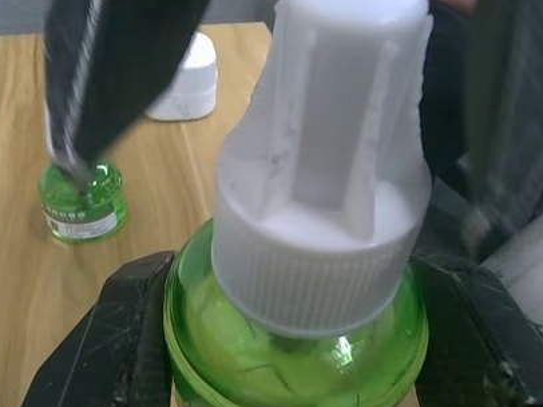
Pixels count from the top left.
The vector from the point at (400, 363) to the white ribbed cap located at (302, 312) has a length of two centimetres.
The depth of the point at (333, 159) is six centimetres.
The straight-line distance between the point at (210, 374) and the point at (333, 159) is three centimetres.
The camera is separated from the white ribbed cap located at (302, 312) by six centimetres.
